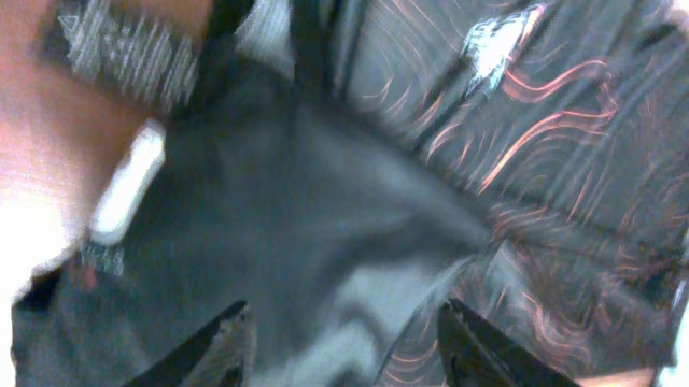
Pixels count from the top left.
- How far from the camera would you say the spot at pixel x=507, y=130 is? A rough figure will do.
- 24 cm.
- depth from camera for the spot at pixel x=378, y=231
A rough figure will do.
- 20 cm.
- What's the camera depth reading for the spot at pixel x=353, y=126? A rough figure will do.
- 18 cm.
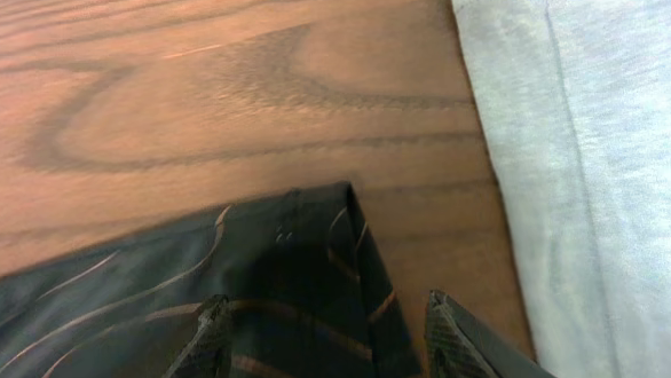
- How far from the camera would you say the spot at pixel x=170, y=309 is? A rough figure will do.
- 12 cm.
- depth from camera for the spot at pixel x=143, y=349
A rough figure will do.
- 11 cm.
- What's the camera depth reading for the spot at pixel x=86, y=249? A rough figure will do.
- 13 cm.
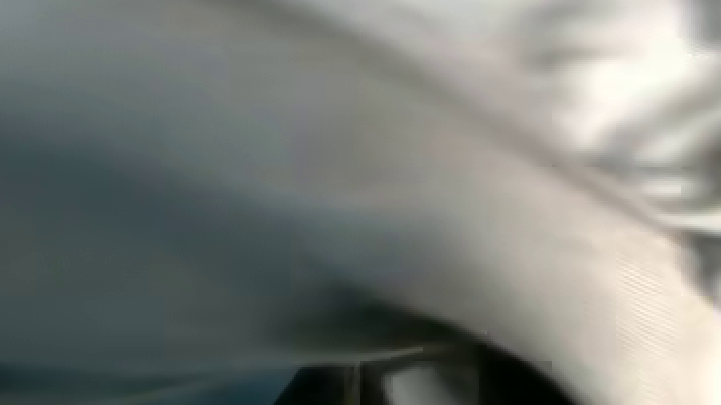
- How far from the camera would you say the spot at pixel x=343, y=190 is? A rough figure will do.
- 9 cm.
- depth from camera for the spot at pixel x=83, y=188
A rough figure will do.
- 9 cm.
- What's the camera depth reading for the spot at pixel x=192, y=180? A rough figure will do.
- 9 cm.
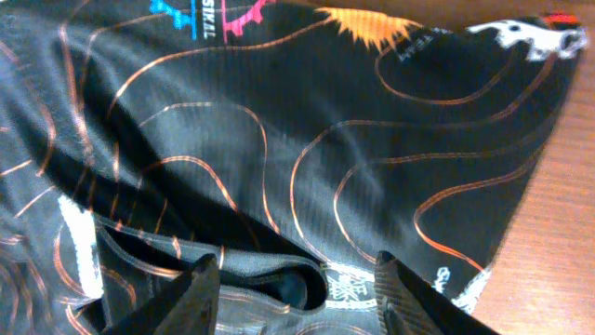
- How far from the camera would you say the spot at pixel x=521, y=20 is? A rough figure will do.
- 11 cm.
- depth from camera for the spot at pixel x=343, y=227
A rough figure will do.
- 13 cm.
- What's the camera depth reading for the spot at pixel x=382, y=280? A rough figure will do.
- 9 cm.
